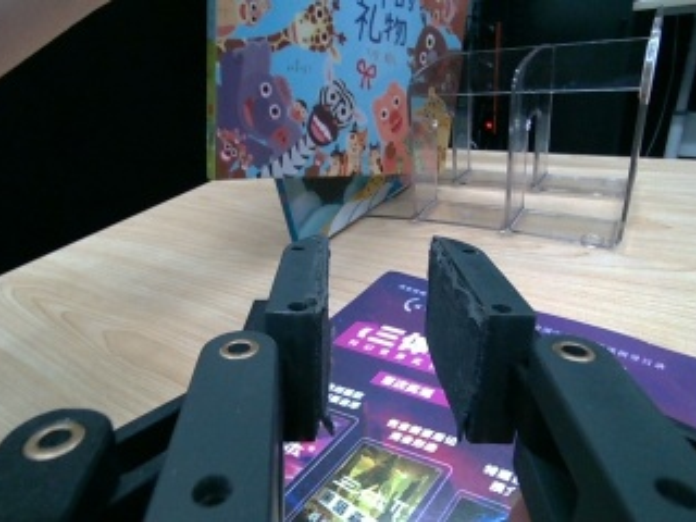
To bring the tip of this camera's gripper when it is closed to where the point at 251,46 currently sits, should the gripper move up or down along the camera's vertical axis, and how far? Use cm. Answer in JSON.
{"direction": "up", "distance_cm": 14.6}

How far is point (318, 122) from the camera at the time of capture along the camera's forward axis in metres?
0.360

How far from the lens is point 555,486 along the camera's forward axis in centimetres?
6.3

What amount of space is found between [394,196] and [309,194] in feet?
0.411

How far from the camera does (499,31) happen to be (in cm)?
185.6

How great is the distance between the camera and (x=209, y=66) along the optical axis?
0.280m

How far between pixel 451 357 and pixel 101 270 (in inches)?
15.97

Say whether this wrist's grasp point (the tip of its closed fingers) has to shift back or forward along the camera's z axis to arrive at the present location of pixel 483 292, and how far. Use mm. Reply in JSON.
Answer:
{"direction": "back", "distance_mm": 31}

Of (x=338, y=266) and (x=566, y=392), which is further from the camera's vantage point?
(x=338, y=266)

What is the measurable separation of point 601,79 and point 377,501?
0.386 meters

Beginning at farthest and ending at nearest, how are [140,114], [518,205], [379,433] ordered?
[140,114] → [518,205] → [379,433]

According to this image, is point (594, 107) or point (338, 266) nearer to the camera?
point (338, 266)

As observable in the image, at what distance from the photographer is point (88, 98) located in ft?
3.420

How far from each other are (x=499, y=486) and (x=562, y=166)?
40.9 centimetres

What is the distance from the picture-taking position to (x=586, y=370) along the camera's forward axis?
66 millimetres

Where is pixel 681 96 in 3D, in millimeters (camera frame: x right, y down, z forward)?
(1070, -527, 1519)

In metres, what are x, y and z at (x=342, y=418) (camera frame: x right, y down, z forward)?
(-0.003, 0.074, 0.223)

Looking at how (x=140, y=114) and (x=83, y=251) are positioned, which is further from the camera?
(x=140, y=114)

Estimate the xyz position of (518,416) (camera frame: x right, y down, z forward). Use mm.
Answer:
(27, 25, 75)

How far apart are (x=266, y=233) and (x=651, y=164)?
0.394 metres

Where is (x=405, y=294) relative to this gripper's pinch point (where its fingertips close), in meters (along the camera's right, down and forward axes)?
(0.030, 0.015, 0.195)

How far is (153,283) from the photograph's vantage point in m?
0.383

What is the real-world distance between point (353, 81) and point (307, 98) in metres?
0.057

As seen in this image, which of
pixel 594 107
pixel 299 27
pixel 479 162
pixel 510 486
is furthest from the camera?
pixel 594 107

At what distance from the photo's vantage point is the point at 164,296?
36.3cm

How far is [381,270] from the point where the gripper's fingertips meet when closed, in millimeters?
243

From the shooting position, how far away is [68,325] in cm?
34.1
